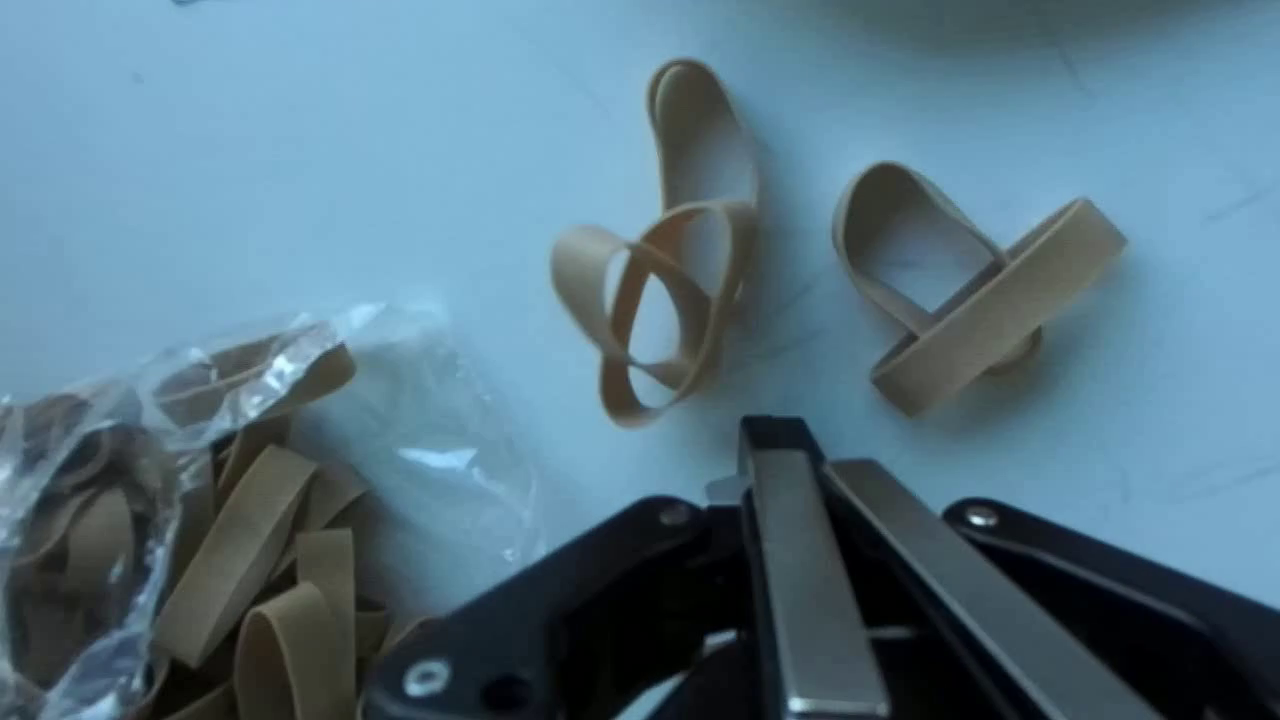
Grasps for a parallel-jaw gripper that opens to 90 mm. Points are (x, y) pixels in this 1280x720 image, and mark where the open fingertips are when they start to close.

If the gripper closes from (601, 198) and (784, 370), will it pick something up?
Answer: Yes

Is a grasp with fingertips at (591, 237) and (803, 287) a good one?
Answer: Yes

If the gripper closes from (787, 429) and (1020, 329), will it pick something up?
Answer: No

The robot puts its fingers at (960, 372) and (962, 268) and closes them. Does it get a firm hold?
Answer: No

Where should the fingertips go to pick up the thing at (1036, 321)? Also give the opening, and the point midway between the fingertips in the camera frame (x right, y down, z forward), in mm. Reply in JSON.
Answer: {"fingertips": [[816, 419], [1186, 176]], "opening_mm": 86, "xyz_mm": [72, -12, 156]}

